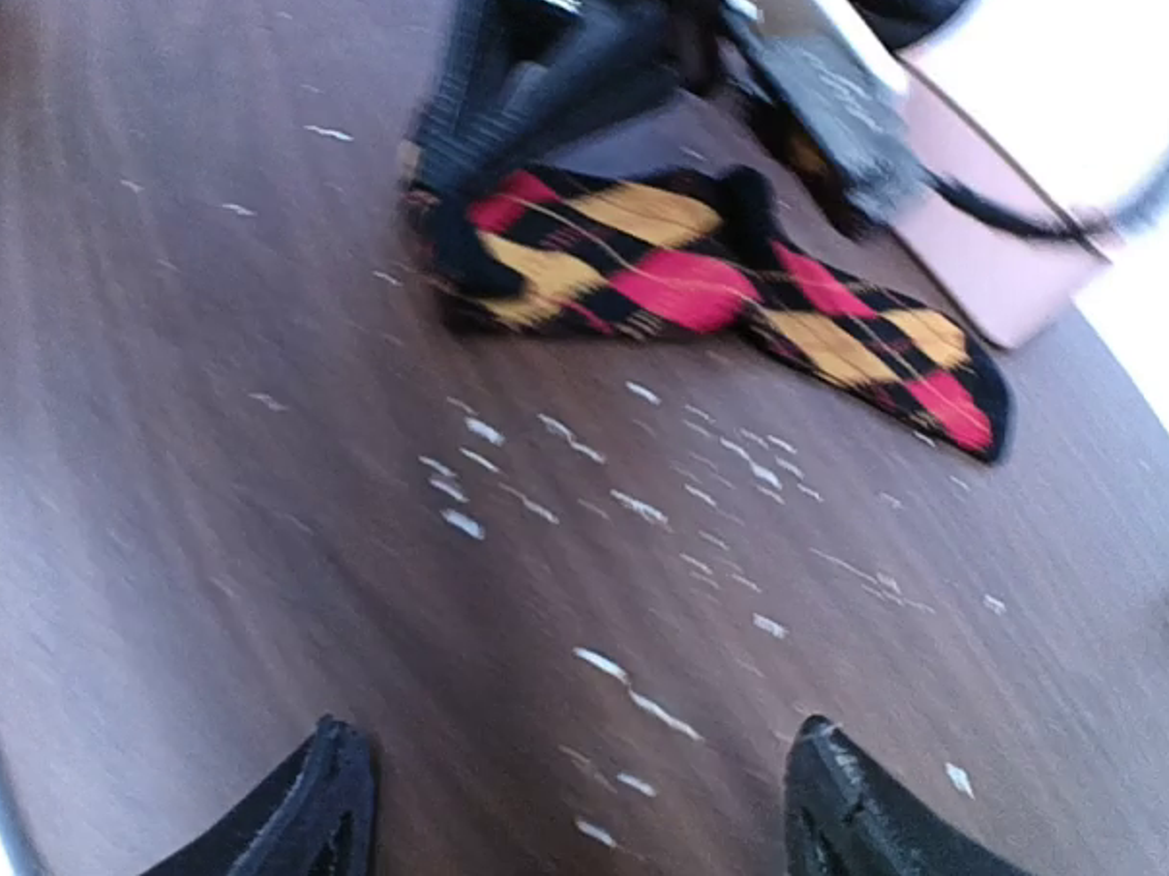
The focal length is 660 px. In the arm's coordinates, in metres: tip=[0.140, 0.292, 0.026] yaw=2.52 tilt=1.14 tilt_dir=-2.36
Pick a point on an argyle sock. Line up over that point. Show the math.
Argyle sock: at (682, 252)
Going straight down, the gripper lands at: (539, 773)
Error right in the image ~ 0.040 m
Error up in the image ~ 0.150 m
Image right, in the arm's axes = (cos(yaw), sin(yaw)) = (cos(2.52), sin(2.52)) = (-0.813, 0.582)
Image up, in the arm's axes = (-sin(yaw), cos(yaw)) = (-0.582, -0.813)
Move = error right * image right + error up * image up = 0.040 * (-0.813, 0.582) + 0.150 * (-0.582, -0.813) = (-0.120, -0.099) m
Target = tip + move = (0.140, 0.292) + (-0.120, -0.099) = (0.020, 0.193) m
Distance to move = sqrt((-0.120)**2 + (-0.099)**2) = 0.156 m
Lined up already (within 0.02 m)? 0.156 >= 0.02, so no
